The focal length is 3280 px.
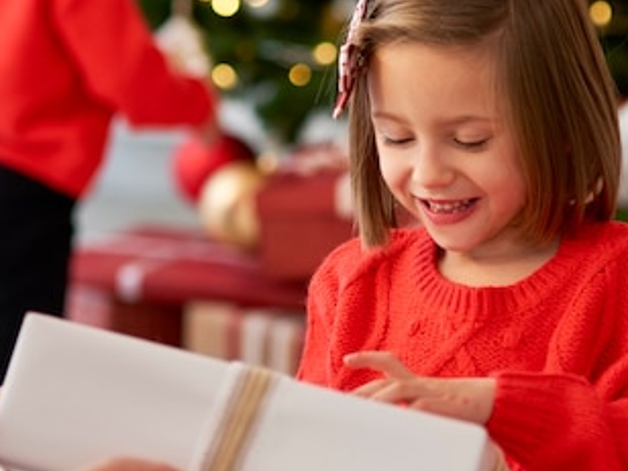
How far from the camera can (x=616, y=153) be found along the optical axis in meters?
2.47

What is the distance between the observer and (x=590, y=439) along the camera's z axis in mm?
2240

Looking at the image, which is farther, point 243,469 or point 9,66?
point 9,66

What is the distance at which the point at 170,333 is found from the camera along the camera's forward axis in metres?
5.58

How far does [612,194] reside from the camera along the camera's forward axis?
249cm

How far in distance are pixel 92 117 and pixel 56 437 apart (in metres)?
2.56

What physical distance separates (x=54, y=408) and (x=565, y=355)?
0.40m

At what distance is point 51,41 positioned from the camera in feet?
15.0

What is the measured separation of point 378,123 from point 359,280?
15cm

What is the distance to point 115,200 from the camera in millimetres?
7596

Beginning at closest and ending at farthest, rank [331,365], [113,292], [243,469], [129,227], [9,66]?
[243,469], [331,365], [9,66], [113,292], [129,227]

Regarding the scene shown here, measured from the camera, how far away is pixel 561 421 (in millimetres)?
2238

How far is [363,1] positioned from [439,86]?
0.57 ft

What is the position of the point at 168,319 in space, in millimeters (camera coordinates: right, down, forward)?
(-249, 143, 5599)

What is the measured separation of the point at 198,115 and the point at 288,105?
2.43 ft

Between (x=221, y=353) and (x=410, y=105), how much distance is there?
116 inches

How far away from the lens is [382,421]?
2.08m

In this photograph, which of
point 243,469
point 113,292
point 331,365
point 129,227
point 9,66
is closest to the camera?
point 243,469

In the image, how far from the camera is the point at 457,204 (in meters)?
2.43

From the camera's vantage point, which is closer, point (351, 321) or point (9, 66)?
point (351, 321)

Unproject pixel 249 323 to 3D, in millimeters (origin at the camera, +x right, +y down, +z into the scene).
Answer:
(-103, 141, 5268)

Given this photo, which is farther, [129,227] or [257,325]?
[129,227]

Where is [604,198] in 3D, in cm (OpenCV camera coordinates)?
(22, -3, 249)
